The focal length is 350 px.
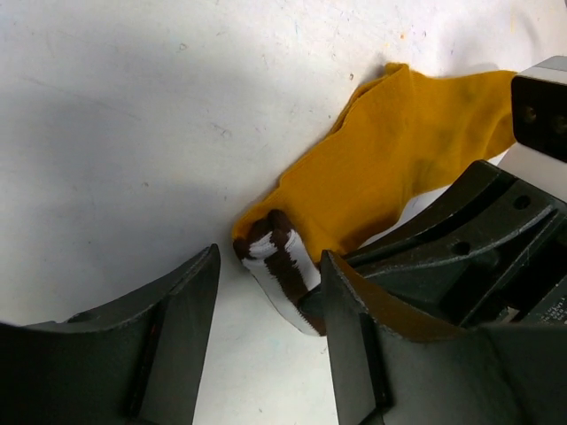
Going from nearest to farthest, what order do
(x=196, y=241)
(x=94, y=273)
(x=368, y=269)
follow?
(x=94, y=273)
(x=196, y=241)
(x=368, y=269)

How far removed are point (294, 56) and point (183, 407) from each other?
136 mm

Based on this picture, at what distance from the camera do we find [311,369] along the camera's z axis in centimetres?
24.2

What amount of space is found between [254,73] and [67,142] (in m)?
0.071

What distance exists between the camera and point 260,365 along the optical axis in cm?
20.3

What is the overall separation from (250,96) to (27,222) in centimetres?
8.8

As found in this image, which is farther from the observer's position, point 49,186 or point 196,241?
point 196,241

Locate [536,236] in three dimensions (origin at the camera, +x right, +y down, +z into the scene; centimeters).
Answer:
(11.3, 1.0, 15.2)

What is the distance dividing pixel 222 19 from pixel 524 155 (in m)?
0.174

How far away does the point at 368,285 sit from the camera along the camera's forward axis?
0.333ft

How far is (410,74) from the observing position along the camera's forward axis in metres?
0.188

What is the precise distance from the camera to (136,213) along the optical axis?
125 millimetres

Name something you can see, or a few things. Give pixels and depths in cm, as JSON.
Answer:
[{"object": "mustard sock", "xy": [399, 159], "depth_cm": 21.1}]

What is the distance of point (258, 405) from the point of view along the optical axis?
0.706 ft

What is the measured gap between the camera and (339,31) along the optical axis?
156mm

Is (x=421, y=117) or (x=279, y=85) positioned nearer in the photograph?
(x=279, y=85)

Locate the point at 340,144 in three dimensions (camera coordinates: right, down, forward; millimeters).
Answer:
(30, -36, 176)

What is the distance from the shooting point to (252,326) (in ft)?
0.610
